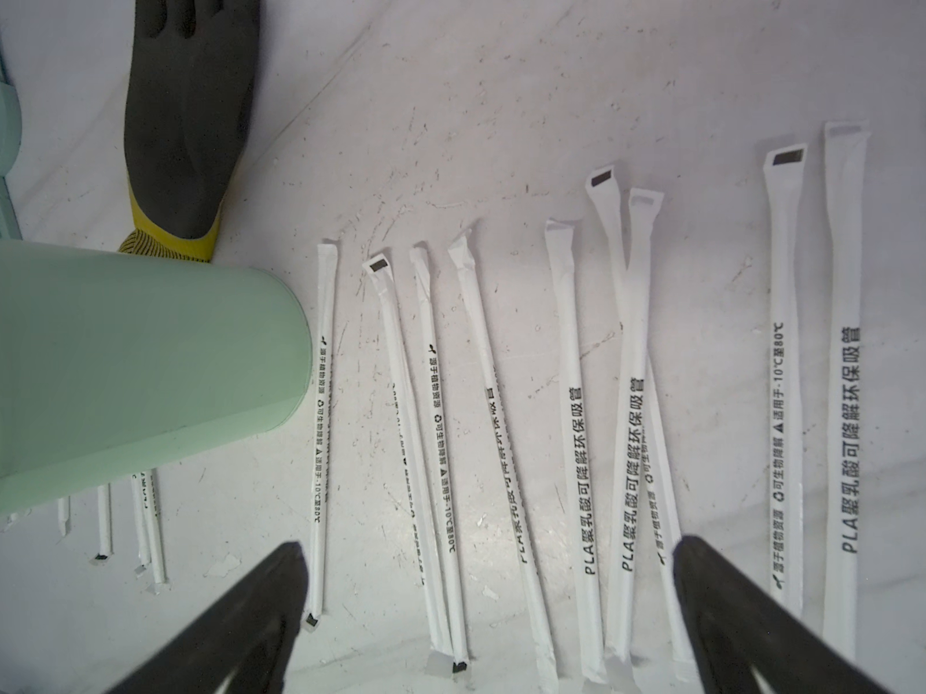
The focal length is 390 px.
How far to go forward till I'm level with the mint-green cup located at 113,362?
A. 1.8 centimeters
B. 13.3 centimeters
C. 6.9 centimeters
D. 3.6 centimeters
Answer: C. 6.9 centimeters
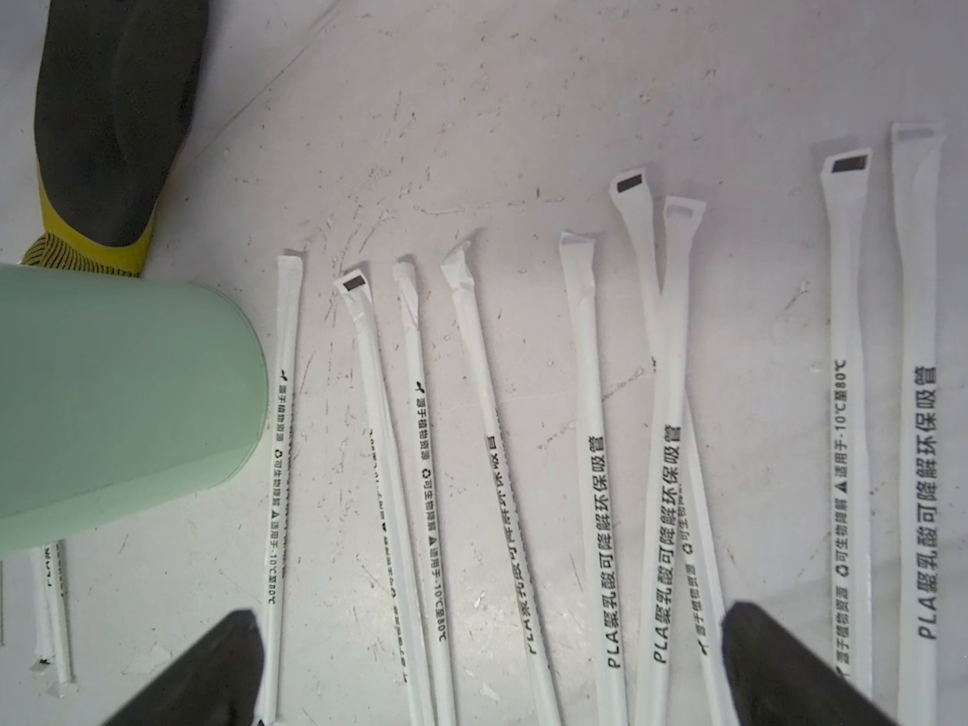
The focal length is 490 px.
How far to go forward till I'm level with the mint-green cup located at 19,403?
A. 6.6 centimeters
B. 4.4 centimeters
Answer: A. 6.6 centimeters
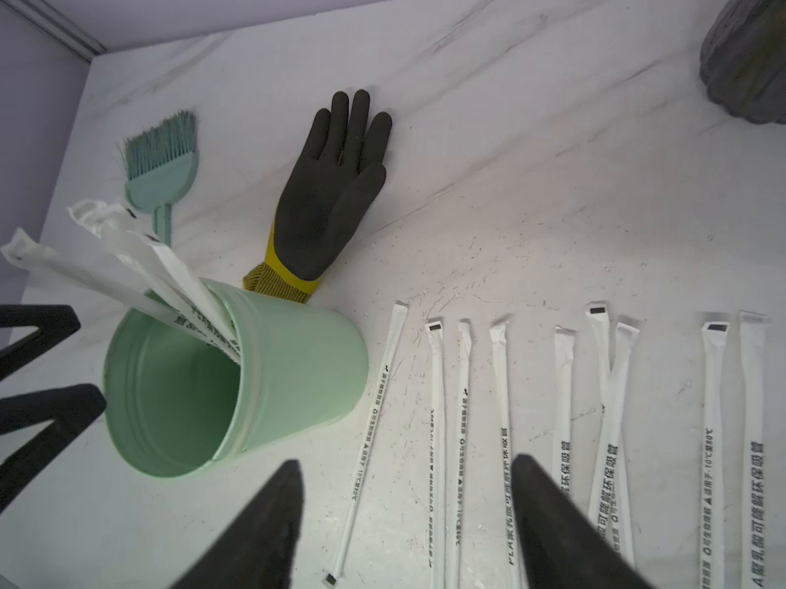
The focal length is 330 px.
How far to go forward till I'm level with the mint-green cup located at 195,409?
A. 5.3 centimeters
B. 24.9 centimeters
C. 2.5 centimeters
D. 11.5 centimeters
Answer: D. 11.5 centimeters
